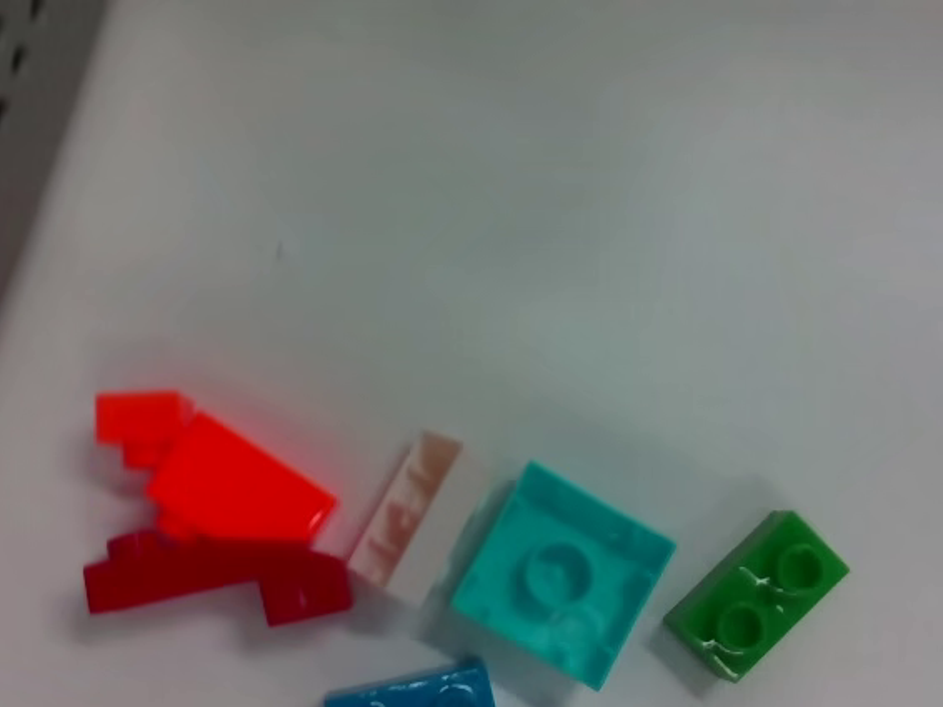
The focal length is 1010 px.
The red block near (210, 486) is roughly 1.9 centimetres across.
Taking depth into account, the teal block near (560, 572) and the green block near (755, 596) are 3.7 centimetres apart.
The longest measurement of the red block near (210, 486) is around 2.9 centimetres.
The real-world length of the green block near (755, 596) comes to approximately 3.3 centimetres.
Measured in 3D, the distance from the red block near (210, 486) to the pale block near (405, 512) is 3.7 centimetres.
